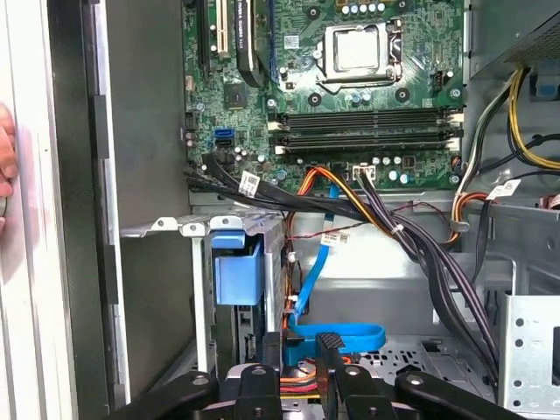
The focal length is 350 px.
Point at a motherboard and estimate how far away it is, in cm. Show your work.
Position in the image: (346, 87)
Endpoints: (185, 95), (462, 95)
Size in the image = 462 − 185 = 277 px
True size ≈ 24.3 cm
Distance = focal length × true size ÷ size in the image = 350 × 24.3 ÷ 277 = 30.7 cm
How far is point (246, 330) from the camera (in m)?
0.191
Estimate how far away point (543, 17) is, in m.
0.197
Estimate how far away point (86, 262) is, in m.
0.176
